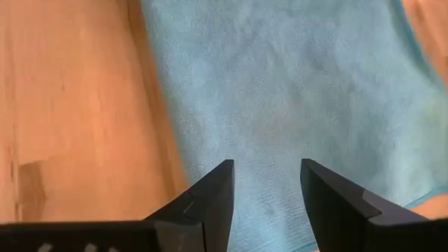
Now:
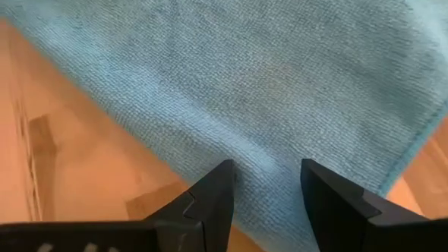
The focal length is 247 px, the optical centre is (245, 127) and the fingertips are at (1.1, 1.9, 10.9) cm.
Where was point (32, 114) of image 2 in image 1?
[23, 160]
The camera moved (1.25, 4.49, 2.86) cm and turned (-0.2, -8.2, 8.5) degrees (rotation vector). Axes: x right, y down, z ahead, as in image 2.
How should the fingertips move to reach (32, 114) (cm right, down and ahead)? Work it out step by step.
Match in image 1: (23, 160)
Lens distortion: small
Corrected for the turn = (23, 160) rotated by (0.2, 8.2, -8.5) degrees = (86, 182)
Shift in y = 182 − 114 = 68 px
Pixels from centre = 182 − 127 = 55 px
Depth = (focal length × move down − pixels from centre × move ahead) / shift = (247 × 4.49 − 55 × 2.86) / 68 = (1109.03 − 157.3) / 68 = 951.73 / 68 = 14.0 cm
Right of the camera ≈ -12.3 cm
Down from the camera ≈ -0.7 cm
From the fingertips = (right, down, depth) − fingertips = (-12.3, -0.7, 14.0) − (1.1, 1.9, 10.9) = (-13.4, -2.6, 3.1) cm
Between the fingers? no
